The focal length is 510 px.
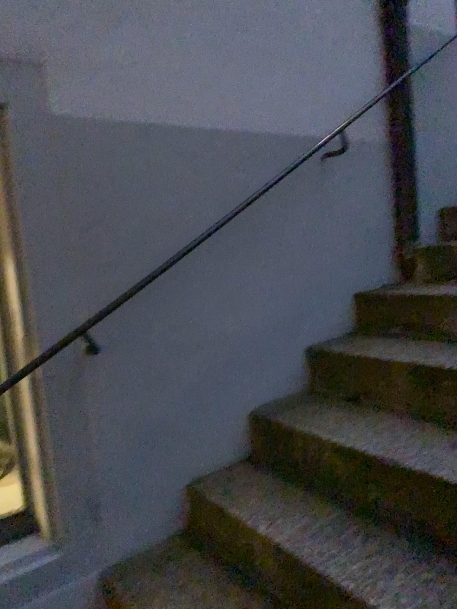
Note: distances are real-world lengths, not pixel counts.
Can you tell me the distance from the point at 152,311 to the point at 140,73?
2.55 ft

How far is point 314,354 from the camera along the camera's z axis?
2047 mm

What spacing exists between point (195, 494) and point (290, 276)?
3.02 ft

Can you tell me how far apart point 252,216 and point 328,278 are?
1.61ft

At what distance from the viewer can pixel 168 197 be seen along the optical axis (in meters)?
1.72

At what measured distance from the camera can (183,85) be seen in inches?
69.3

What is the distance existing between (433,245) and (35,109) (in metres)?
1.78

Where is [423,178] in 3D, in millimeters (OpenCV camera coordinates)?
(976, -594, 2523)

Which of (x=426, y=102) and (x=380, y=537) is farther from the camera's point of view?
(x=426, y=102)

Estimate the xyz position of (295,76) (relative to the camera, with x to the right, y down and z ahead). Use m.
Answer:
(0.28, -0.91, 2.09)

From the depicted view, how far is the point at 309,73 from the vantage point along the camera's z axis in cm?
213

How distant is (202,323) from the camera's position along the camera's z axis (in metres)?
1.81

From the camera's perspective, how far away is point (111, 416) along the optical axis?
1603 mm

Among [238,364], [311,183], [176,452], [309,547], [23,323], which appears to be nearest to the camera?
[309,547]

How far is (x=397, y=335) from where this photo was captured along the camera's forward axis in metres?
2.06

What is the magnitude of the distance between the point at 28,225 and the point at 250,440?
1058mm

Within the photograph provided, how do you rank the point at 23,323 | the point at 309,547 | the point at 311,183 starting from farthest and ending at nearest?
1. the point at 311,183
2. the point at 23,323
3. the point at 309,547

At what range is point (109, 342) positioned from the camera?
159 centimetres

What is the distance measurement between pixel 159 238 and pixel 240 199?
15.0 inches

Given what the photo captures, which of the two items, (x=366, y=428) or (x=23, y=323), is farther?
(x=366, y=428)

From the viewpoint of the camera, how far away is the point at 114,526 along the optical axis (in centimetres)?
161

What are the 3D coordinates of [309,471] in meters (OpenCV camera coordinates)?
(0.26, 0.55, 1.62)
